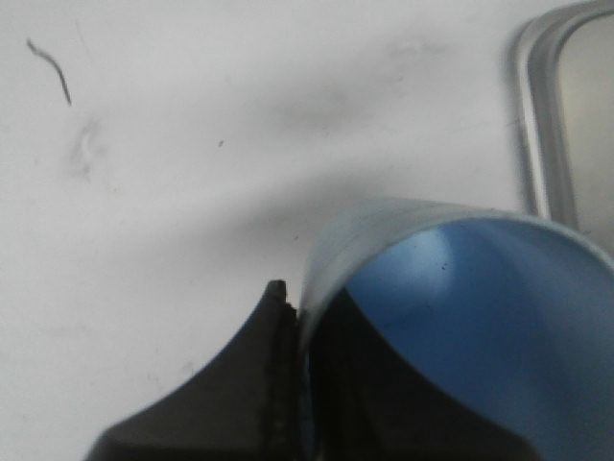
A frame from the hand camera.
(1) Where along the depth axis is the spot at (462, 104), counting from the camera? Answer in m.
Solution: 0.242m
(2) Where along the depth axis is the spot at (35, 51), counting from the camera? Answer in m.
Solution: 0.234m
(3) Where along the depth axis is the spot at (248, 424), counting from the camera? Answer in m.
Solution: 0.061m
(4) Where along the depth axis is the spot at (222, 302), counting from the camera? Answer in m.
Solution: 0.253m
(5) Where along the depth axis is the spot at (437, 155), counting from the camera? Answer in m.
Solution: 0.245m
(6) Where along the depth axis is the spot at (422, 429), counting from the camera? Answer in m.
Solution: 0.062m
